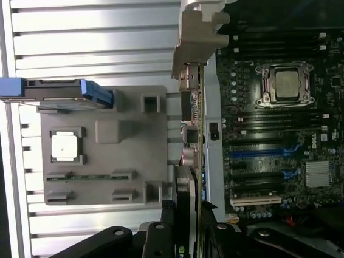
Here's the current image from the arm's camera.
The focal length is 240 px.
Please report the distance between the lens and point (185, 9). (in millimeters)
271

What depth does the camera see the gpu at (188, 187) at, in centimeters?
13.8

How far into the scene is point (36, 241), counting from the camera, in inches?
17.1

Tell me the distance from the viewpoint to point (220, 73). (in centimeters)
40.9

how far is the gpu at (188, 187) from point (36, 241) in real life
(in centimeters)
43.0

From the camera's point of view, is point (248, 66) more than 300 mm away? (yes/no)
yes

